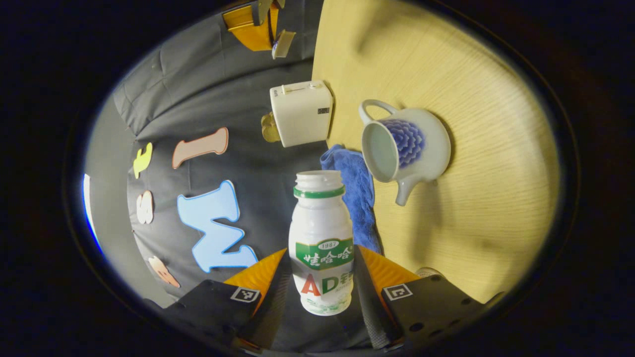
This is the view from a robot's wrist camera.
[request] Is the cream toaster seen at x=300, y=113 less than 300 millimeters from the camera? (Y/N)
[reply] N
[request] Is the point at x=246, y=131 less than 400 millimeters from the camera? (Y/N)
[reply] N
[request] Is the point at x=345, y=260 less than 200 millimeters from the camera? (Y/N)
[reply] Y
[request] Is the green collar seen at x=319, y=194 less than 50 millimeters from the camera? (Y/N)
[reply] N
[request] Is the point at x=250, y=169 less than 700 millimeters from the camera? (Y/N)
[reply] Y
